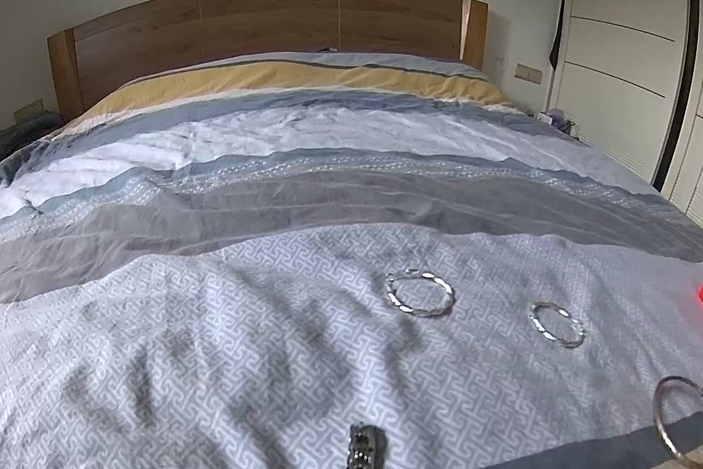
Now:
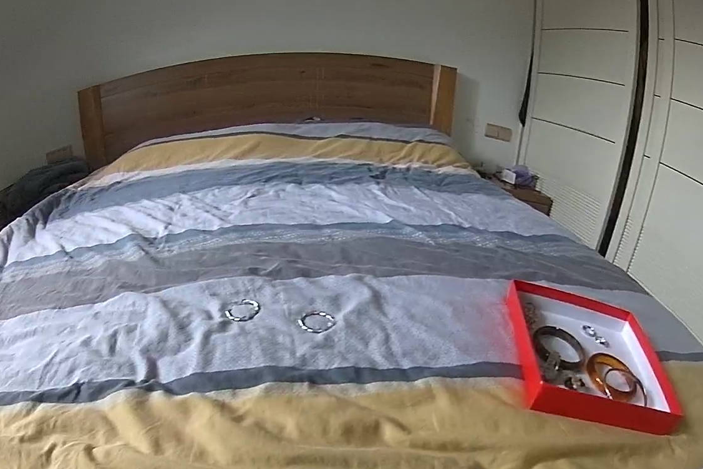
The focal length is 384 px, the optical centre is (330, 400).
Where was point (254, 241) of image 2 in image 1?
[347, 168]
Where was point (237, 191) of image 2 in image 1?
[272, 114]
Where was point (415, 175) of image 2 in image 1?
[471, 110]
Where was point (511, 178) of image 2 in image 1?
[547, 123]
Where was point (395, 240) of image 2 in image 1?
[539, 185]
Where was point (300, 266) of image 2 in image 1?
[469, 213]
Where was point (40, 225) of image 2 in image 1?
[3, 185]
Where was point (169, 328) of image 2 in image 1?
[287, 340]
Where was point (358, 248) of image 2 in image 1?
[510, 193]
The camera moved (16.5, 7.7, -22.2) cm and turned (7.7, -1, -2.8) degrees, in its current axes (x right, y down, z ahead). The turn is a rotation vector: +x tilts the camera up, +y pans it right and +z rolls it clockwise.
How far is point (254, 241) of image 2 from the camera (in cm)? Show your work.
Match in image 1: (347, 168)
Lens distortion: too large to triangulate
Estimated depth ≈ 60.5 cm
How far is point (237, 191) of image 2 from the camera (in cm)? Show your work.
Match in image 1: (272, 114)
Lens distortion: too large to triangulate
Estimated depth ≈ 85.7 cm
